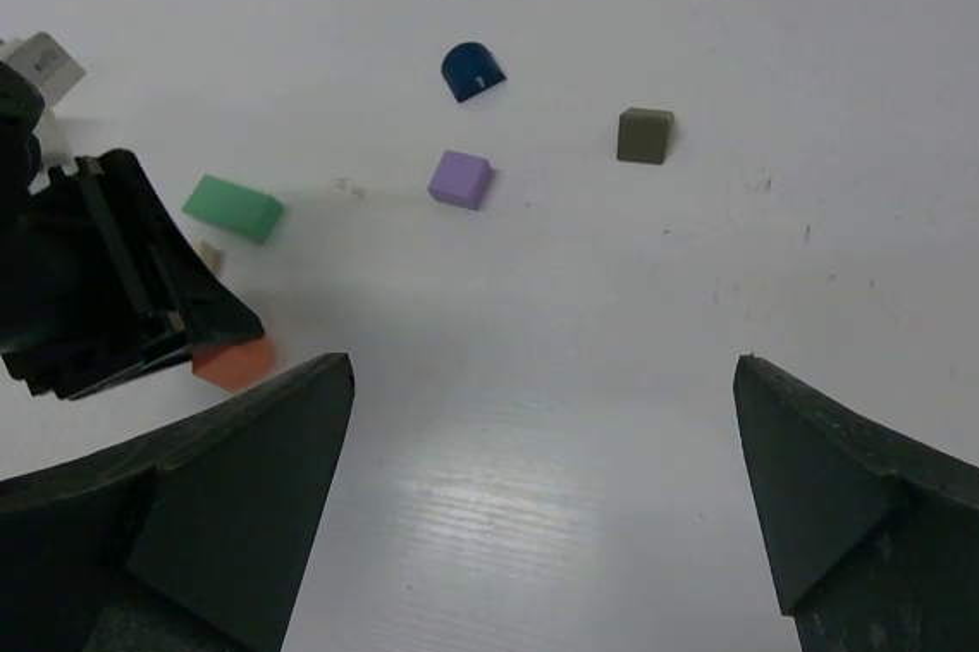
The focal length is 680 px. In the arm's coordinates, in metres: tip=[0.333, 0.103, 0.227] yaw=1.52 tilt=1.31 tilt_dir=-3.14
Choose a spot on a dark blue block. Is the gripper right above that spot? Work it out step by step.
Dark blue block: pixel (472, 71)
Spot straight below the gripper: (633, 499)
Error right in the picture ~ -0.095 m
Error up in the picture ~ 0.268 m
Picture right, in the arm's axes = (cos(yaw), sin(yaw)) = (cos(1.52), sin(1.52)) = (0.051, 0.999)
Picture up, in the arm's axes = (-sin(yaw), cos(yaw)) = (-0.999, 0.051)
Move = error right * picture right + error up * picture up = -0.095 * (0.051, 0.999) + 0.268 * (-0.999, 0.051) = (-0.273, -0.081) m
New position = tip + move = (0.333, 0.103) + (-0.273, -0.081) = (0.060, 0.022) m
Length of the move = sqrt((-0.273)**2 + (-0.081)**2) = 0.285 m
Lined up (within 0.02 m)? 0.285 >= 0.02, so no
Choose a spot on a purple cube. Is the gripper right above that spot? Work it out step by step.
Purple cube: pixel (460, 179)
Spot straight below the gripper: (633, 499)
Error right in the picture ~ -0.096 m
Error up in the picture ~ 0.184 m
Picture right, in the arm's axes = (cos(yaw), sin(yaw)) = (cos(1.52), sin(1.52)) = (0.051, 0.999)
Picture up, in the arm's axes = (-sin(yaw), cos(yaw)) = (-0.999, 0.051)
Move = error right * picture right + error up * picture up = -0.096 * (0.051, 0.999) + 0.184 * (-0.999, 0.051) = (-0.189, -0.087) m
New position = tip + move = (0.333, 0.103) + (-0.189, -0.087) = (0.144, 0.016) m
Length of the move = sqrt((-0.189)**2 + (-0.087)**2) = 0.208 m
Lined up (within 0.02 m)? 0.208 >= 0.02, so no
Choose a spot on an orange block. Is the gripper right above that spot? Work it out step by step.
Orange block: pixel (234, 367)
Spot straight below the gripper: (633, 499)
Error right in the picture ~ -0.219 m
Error up in the picture ~ 0.070 m
Picture right, in the arm's axes = (cos(yaw), sin(yaw)) = (cos(1.52), sin(1.52)) = (0.051, 0.999)
Picture up, in the arm's axes = (-sin(yaw), cos(yaw)) = (-0.999, 0.051)
Move = error right * picture right + error up * picture up = -0.219 * (0.051, 0.999) + 0.070 * (-0.999, 0.051) = (-0.081, -0.215) m
New position = tip + move = (0.333, 0.103) + (-0.081, -0.215) = (0.252, -0.112) m
Length of the move = sqrt((-0.081)**2 + (-0.215)**2) = 0.230 m
Lined up (within 0.02 m)? 0.230 >= 0.02, so no
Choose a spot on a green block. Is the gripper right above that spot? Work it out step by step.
Green block: pixel (219, 203)
Spot straight below the gripper: (633, 499)
Error right in the picture ~ -0.259 m
Error up in the picture ~ 0.182 m
Picture right, in the arm's axes = (cos(yaw), sin(yaw)) = (cos(1.52), sin(1.52)) = (0.051, 0.999)
Picture up, in the arm's axes = (-sin(yaw), cos(yaw)) = (-0.999, 0.051)
Move = error right * picture right + error up * picture up = -0.259 * (0.051, 0.999) + 0.182 * (-0.999, 0.051) = (-0.195, -0.249) m
New position = tip + move = (0.333, 0.103) + (-0.195, -0.249) = (0.138, -0.146) m
Length of the move = sqrt((-0.195)**2 + (-0.249)**2) = 0.316 m
Lined up (within 0.02 m)? 0.316 >= 0.02, so no
